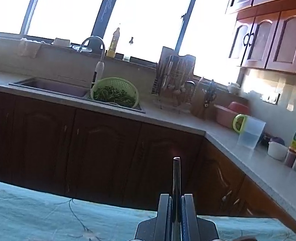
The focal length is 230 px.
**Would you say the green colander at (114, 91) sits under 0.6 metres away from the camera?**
No.

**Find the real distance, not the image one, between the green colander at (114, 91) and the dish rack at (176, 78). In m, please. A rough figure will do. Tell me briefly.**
Approximately 0.6 metres.

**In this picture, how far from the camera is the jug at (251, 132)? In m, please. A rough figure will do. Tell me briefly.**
Roughly 1.4 metres.

